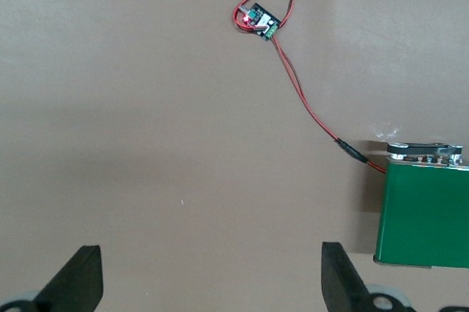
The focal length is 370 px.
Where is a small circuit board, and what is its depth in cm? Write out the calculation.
Location: (265, 23)
Edges: (247, 10), (274, 32)
Span in pixels = sqrt((274 - 247)^2 + (32 - 10)^2) = 35 px
Actual span: about 5.1 cm
Depth = focal length * actual span / span in pixels = 370 * 5.1 / 35 = 53.9 cm
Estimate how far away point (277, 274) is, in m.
0.615
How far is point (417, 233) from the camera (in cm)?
53.5
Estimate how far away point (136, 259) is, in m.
0.609
